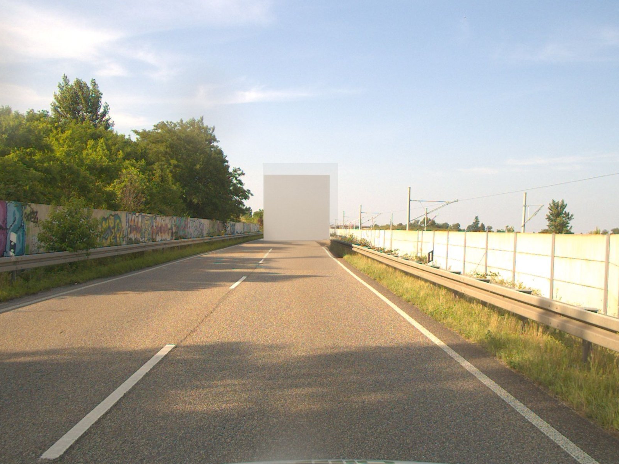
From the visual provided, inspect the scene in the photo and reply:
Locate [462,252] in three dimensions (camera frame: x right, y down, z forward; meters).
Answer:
(10.85, 1.38, 44.11)

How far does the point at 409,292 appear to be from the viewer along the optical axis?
14.4 metres

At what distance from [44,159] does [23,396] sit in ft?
69.4

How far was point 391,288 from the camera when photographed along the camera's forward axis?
53.5 feet

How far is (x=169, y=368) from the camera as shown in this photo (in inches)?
270

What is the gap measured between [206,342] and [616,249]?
17511 millimetres

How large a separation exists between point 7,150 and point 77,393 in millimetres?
17813

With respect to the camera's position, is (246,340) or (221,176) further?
(221,176)

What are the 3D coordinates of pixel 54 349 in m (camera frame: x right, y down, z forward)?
(-3.16, 1.39, 7.76)

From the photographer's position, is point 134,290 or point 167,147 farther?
point 167,147

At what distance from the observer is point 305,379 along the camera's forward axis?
21.3ft

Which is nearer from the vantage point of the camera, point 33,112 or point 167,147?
point 33,112

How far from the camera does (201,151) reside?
206 ft

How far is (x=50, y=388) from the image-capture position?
19.5 feet

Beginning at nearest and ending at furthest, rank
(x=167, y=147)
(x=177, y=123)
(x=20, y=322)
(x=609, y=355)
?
(x=609, y=355) → (x=20, y=322) → (x=167, y=147) → (x=177, y=123)

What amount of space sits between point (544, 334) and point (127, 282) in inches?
473

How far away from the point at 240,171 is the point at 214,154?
16.4ft

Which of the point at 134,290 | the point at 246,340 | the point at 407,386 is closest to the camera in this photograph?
the point at 407,386

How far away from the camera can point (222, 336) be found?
8851mm

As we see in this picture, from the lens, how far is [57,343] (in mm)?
8166

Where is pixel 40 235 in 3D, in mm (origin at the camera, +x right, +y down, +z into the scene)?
(-8114, 90, 18899)

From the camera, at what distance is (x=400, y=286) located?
15.7 meters

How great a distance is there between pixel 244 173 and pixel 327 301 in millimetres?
60899
